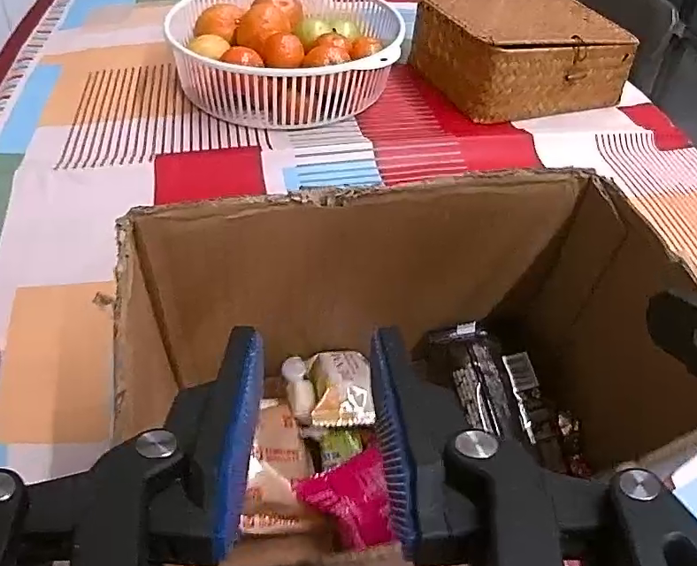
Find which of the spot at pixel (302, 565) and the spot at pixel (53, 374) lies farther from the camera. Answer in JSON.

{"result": "spot at pixel (53, 374)"}

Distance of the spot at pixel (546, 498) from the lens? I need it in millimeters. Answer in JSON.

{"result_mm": 72}

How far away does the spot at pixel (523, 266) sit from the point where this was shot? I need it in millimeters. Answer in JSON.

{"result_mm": 294}

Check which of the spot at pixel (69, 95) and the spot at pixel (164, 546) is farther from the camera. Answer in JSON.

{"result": "spot at pixel (69, 95)"}

